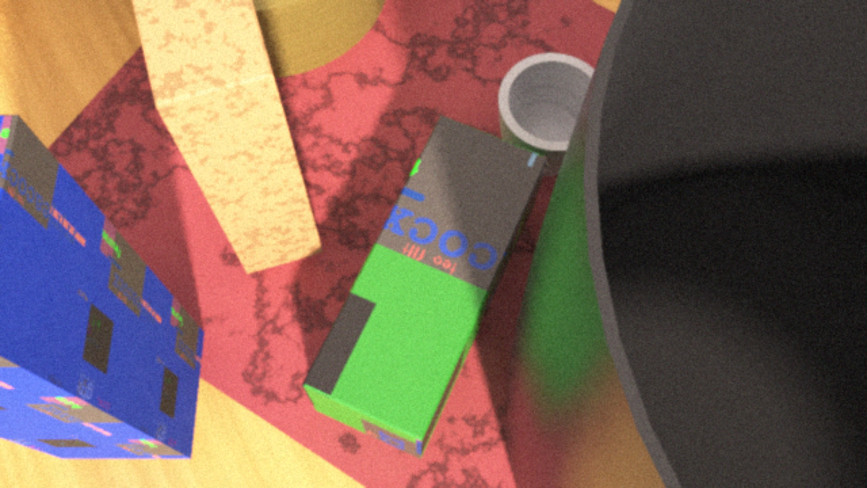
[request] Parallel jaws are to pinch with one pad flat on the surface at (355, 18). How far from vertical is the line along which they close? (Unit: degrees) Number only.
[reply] 90
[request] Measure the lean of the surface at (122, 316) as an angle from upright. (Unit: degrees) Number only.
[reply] 0
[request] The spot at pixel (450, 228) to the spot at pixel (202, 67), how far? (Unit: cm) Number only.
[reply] 11.1
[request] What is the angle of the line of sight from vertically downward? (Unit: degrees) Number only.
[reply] 22
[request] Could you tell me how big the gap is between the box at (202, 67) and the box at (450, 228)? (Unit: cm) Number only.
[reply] 2.7
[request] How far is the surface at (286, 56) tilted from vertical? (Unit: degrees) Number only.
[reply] 0
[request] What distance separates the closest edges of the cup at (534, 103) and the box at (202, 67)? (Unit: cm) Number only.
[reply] 8.3
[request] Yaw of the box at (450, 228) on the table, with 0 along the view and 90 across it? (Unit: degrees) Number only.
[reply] 21
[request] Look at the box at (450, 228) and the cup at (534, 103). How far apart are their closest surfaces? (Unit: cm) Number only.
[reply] 1.0
